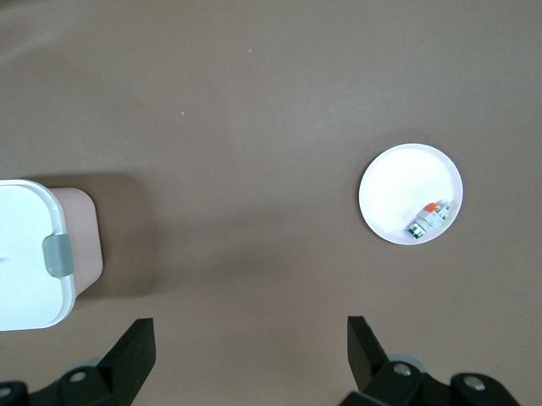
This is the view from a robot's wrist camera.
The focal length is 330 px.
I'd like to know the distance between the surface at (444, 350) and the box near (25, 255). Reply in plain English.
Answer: I get 766 mm.
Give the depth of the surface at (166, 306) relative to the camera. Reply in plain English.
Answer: Its depth is about 664 mm.
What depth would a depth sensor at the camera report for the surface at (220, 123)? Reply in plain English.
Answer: Close to 609 mm.
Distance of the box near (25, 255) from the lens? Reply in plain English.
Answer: That's 498 mm.
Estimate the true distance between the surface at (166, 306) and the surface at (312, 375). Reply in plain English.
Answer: That's roughly 332 mm.
